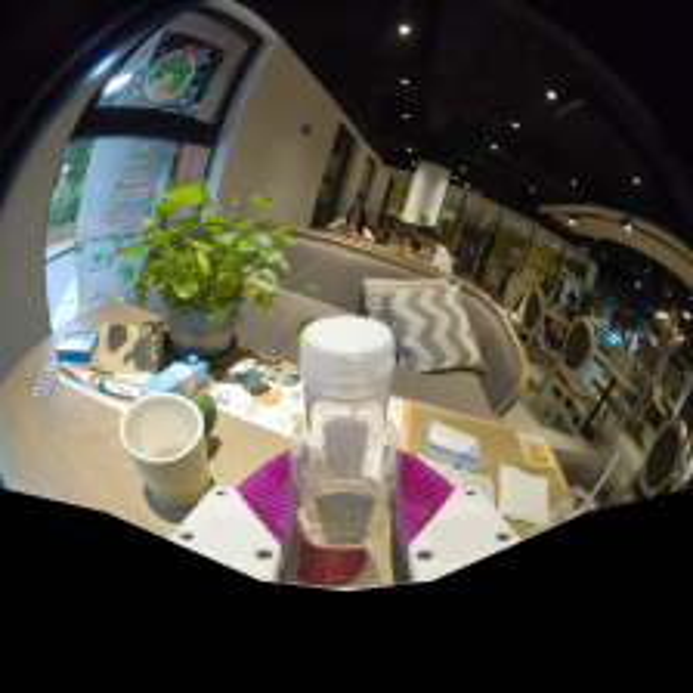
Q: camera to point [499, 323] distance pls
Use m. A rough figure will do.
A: The depth is 1.13 m.
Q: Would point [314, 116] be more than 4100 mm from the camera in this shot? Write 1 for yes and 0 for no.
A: 0
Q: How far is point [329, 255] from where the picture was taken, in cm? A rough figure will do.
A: Roughly 132 cm.
